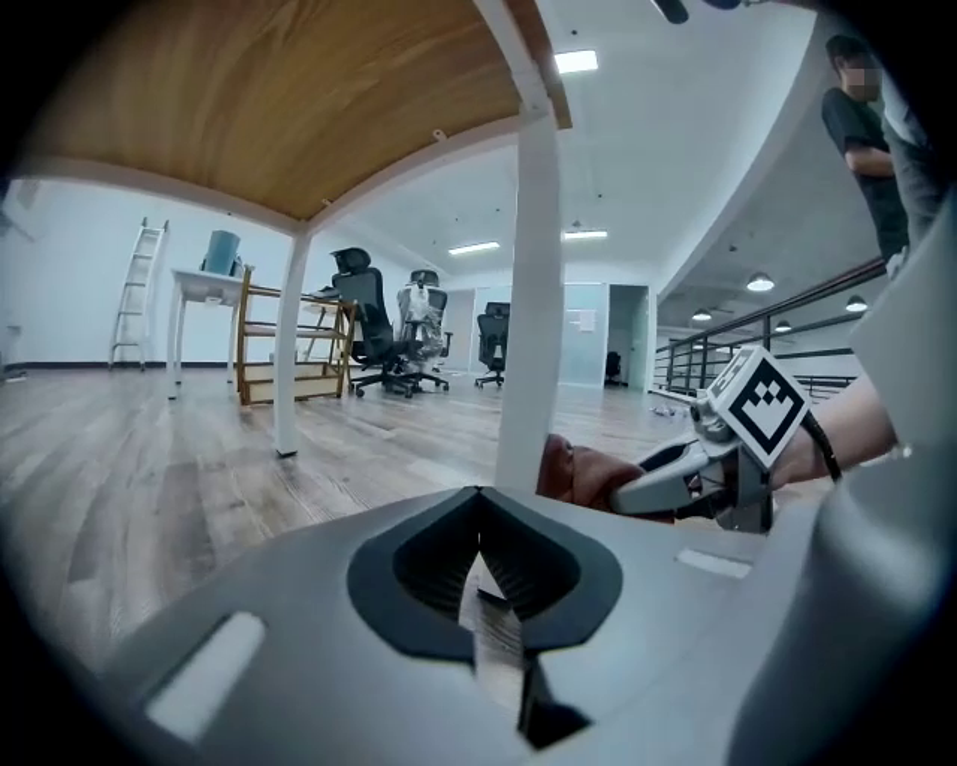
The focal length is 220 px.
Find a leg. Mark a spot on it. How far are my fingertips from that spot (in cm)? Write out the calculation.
Where the fingertips would meet: pixel (491, 483), depth ≈ 11.0 cm
Leg: pixel (533, 301), depth ≈ 22.5 cm
Forward = object depth − fingertip depth = 22.5 − 11.0 = 11.5 cm
Right of the fingertips ≈ 5.2 cm
Down from the fingertips ≈ -13.5 cm
Distance = √(forward² + right² + down²) = √(11.5² + 5.2² + (-13.5)²) = 18.5 cm
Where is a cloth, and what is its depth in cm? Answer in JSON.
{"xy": [577, 472], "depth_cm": 20.2}
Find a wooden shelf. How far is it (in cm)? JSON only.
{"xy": [319, 388], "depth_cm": 131.0}
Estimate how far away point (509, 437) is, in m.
0.24
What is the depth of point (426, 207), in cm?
410.6
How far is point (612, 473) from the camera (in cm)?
18.3
